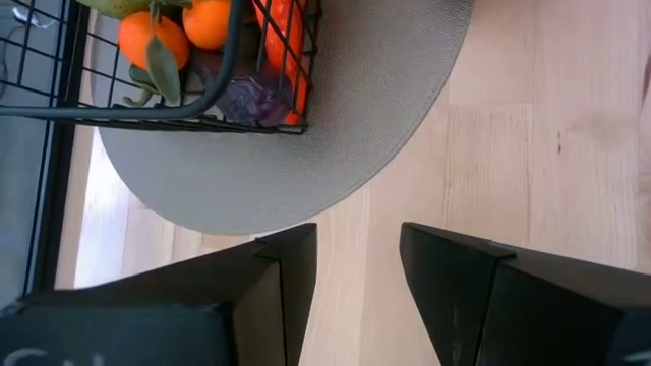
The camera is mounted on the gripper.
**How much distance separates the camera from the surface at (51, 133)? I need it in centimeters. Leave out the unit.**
36.0

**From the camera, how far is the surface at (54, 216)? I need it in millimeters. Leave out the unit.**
346

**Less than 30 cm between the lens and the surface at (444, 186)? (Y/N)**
Y

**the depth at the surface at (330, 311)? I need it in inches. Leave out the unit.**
8.6

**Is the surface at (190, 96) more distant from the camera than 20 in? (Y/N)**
N

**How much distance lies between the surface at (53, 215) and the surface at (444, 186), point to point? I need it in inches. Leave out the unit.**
15.5

